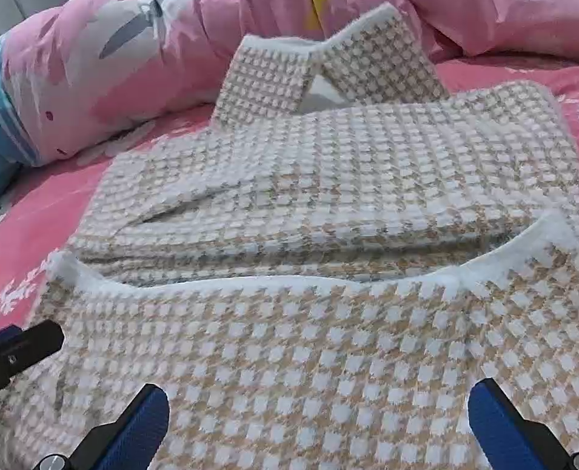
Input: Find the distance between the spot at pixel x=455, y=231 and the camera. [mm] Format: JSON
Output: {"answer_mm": 181}
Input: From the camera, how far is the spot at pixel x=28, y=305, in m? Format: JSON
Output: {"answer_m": 0.327}
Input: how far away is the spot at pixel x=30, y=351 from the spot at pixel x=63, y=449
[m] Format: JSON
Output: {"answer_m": 0.072}
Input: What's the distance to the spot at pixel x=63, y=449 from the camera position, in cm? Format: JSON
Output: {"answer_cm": 17.1}
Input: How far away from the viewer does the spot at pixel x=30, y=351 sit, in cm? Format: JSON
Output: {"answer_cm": 15.5}
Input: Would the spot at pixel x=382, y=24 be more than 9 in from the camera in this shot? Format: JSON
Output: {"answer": true}
